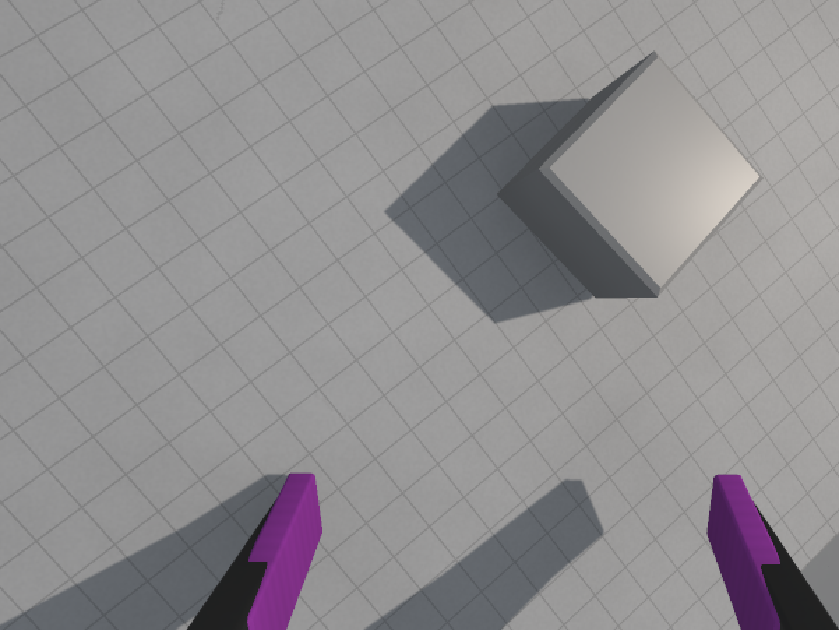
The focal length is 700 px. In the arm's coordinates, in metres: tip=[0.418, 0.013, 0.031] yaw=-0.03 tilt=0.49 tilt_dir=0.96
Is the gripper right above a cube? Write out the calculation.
Cube: at (633, 185)
Where the gripper would land: (495, 484)
Offset right in the image ≈ 0.015 m
Offset up in the image ≈ 0.054 m
Image right, in the arm's axes = (cos(yaw), sin(yaw)) = (cos(-0.03), sin(-0.03)) = (1.000, -0.030)
Image up, in the arm's axes = (-sin(yaw), cos(yaw)) = (0.030, 1.000)
Move = offset right × image right + offset up × image up = 0.015 × (1.000, -0.030) + 0.054 × (0.030, 1.000) = (0.017, 0.054) m
Goal = tip + move = (0.418, 0.013) + (0.017, 0.054) = (0.435, 0.067) m
Distance to move = √(0.017² + 0.054²) = 0.057 m
Lined up (within 0.02 m)? 0.057 ≥ 0.02, so no
